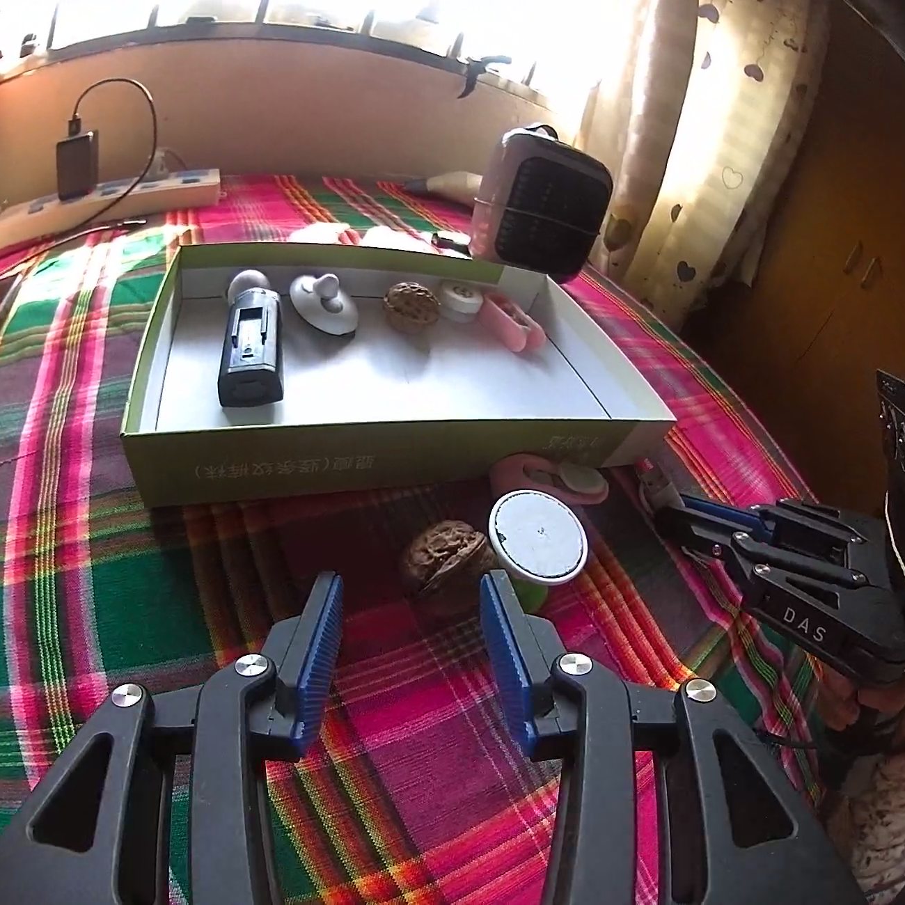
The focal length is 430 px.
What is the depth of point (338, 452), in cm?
13.4
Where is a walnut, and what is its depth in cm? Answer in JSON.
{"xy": [452, 554], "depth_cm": 12.4}
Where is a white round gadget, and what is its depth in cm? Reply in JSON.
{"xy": [320, 300], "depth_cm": 19.8}
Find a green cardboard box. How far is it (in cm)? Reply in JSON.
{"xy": [374, 425], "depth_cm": 12.9}
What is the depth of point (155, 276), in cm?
21.8
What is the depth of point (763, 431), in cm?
32.5
